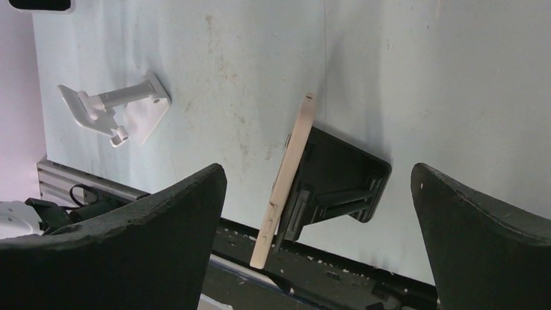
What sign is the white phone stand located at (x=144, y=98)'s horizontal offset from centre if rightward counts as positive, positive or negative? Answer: Negative
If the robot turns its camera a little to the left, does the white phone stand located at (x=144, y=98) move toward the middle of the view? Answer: Yes
